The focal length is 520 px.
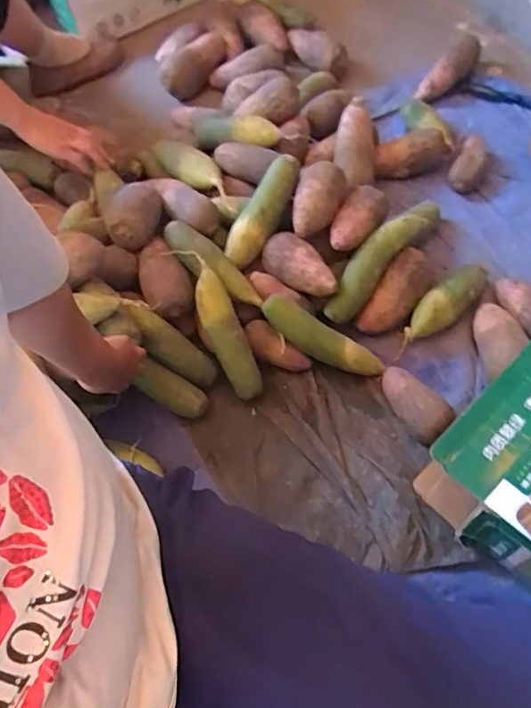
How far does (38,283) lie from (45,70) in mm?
975

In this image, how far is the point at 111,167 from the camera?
3.256ft

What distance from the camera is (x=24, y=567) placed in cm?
22.3

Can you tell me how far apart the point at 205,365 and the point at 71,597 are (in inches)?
24.15

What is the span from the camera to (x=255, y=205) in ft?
2.82

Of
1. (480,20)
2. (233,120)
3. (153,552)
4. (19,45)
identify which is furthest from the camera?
(480,20)

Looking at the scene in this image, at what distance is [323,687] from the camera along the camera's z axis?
0.892 ft

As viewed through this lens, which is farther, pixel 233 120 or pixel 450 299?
pixel 233 120

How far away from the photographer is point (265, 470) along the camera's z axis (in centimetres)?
78.0

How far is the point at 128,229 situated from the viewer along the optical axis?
83.7cm

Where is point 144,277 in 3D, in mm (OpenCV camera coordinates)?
(-182, -109, 818)

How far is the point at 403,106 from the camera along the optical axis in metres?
1.10

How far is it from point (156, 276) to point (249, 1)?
75.3 cm

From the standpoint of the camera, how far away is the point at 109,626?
0.29 m

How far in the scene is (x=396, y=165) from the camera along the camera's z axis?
1027mm

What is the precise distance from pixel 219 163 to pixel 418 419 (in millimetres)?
560

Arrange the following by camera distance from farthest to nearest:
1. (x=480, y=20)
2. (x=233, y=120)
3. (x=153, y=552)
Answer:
(x=480, y=20), (x=233, y=120), (x=153, y=552)

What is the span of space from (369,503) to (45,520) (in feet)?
1.91

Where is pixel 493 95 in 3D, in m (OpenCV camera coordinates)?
(0.461, -0.509, 1.122)

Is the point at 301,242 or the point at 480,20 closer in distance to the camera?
the point at 301,242

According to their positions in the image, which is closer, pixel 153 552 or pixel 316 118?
pixel 153 552

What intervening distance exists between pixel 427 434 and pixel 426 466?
5.6 cm

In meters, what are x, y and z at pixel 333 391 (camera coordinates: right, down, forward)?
(0.112, 0.066, 0.843)
